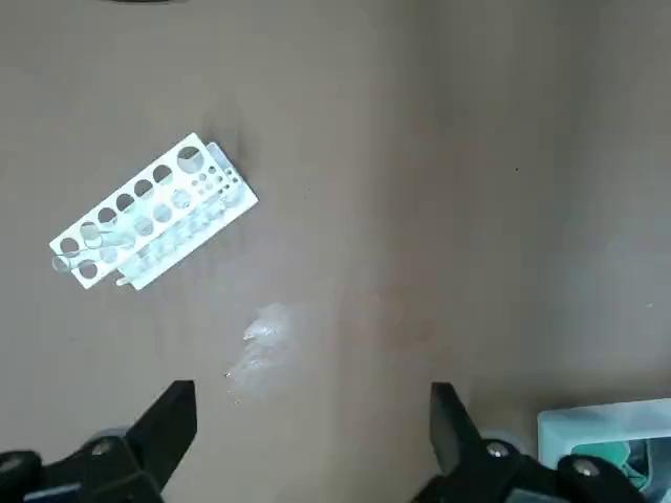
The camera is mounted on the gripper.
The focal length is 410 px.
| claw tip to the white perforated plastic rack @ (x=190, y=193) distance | 14.8 in |
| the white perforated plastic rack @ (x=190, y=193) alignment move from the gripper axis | 6.6 in to the left; 3.3 in up |
